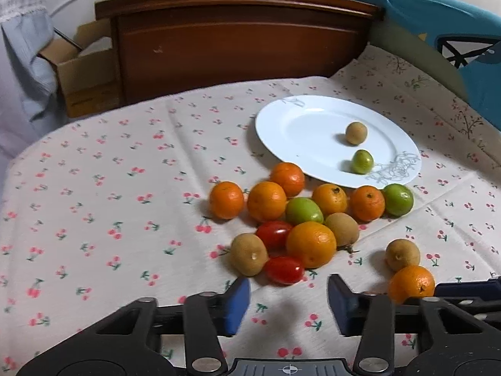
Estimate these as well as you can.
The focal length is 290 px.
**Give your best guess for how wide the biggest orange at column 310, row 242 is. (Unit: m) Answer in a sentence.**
It measures about 0.035 metres.

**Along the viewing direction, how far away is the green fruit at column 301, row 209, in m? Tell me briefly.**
Maybe 0.219 metres.

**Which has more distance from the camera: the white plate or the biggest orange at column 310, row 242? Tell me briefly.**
Farther: the white plate

